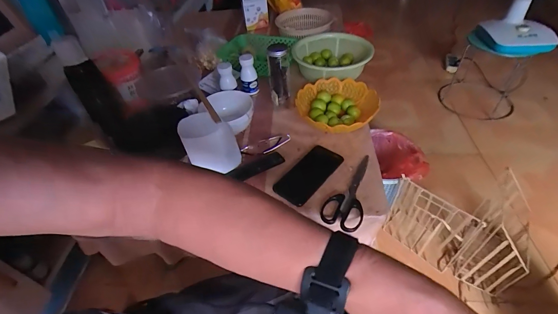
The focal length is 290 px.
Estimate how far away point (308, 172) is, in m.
0.612
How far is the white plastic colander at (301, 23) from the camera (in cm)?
106.6
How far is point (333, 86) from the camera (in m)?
0.698
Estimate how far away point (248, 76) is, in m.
0.794
